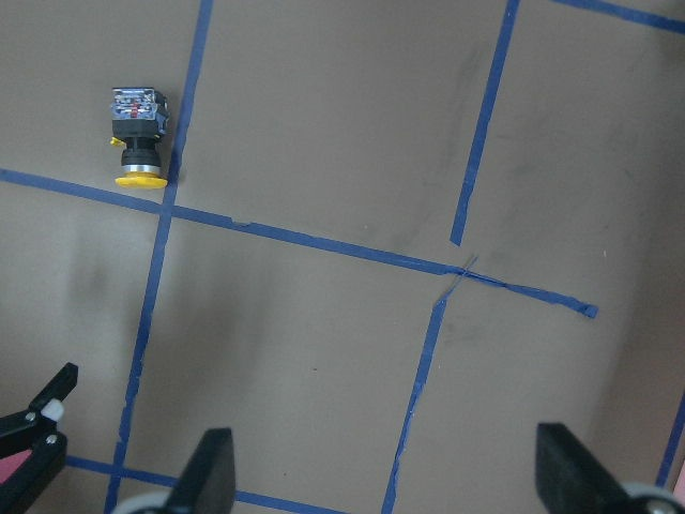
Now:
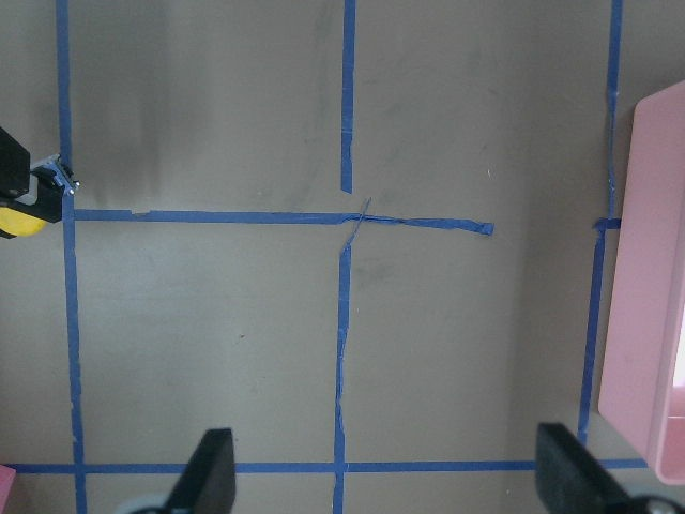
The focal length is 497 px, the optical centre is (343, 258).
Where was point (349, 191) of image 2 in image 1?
[458, 243]
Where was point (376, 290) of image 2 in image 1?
[462, 350]
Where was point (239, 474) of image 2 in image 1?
[279, 511]
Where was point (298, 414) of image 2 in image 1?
[353, 462]
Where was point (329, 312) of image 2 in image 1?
[409, 362]
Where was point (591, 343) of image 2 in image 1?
[672, 450]
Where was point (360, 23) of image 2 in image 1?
[506, 76]
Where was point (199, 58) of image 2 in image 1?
[335, 79]
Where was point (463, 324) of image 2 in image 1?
[545, 404]
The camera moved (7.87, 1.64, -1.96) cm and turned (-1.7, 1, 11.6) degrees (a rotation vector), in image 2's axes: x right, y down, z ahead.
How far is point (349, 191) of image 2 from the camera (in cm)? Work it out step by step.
Same point in image 1: (458, 243)
Lens distortion: small
Without the rotation = (458, 243) rotated by (1.7, -1, -11.6) degrees = (442, 206)
Shift in x = 442 - 349 = 93 px
Pixels from centre = 442 - 343 = 99 px
Depth = (focal length · move right - pixels from centre · move ahead) / shift = (497 · 7.87 - 99 · (-1.96)) / 93 = (3911.39 - (-194.04)) / 93 = 4105.43 / 93 = 44.1 cm
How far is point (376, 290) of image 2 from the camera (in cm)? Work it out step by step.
Same point in image 1: (462, 350)
Lens distortion: small
Without the rotation = (462, 350) rotated by (1.7, -1, -11.6) degrees = (467, 310)
Shift in x = 467 - 376 = 91 px
Pixels from centre = 467 - 343 = 124 px
Depth = (focal length · move right - pixels from centre · move ahead) / shift = (497 · 7.87 - 124 · (-1.96)) / 91 = (3911.39 - (-243.04)) / 91 = 4154.43 / 91 = 45.7 cm
